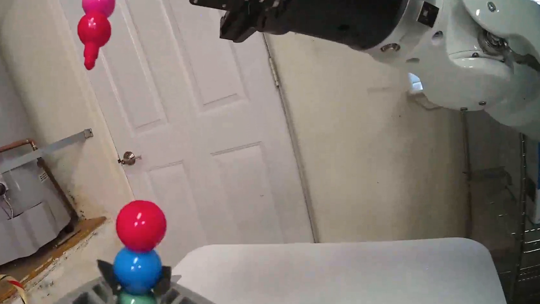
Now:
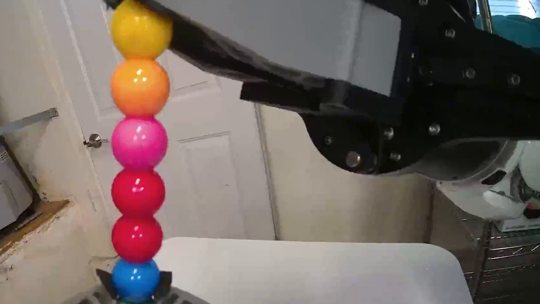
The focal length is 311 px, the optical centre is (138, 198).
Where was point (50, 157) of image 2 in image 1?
[86, 176]
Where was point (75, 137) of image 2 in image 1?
[109, 156]
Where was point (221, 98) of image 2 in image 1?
[250, 109]
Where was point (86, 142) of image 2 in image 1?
[120, 160]
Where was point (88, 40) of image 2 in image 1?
[118, 63]
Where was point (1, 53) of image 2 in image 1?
[37, 80]
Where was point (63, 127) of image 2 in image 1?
[98, 147]
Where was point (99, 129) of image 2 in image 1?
[133, 146]
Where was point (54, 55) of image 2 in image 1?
[87, 79]
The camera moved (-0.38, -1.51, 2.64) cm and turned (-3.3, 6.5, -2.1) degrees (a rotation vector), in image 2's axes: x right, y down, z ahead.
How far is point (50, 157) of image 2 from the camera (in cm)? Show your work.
In image 1: (86, 176)
Lens distortion: small
With the camera's turn undone = (86, 176) rotated by (3.3, -6.5, 2.1) degrees = (50, 154)
Disparity in y = 154 - 157 = -3 px, too small to triangulate
Depth ≈ 162.2 cm
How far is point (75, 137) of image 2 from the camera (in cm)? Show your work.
In image 1: (109, 156)
Lens distortion: small
With the camera's turn undone = (109, 156) rotated by (3.3, -6.5, 2.1) degrees = (74, 135)
Disparity in y = 135 - 137 = -2 px, too small to triangulate
Depth ≈ 150.8 cm
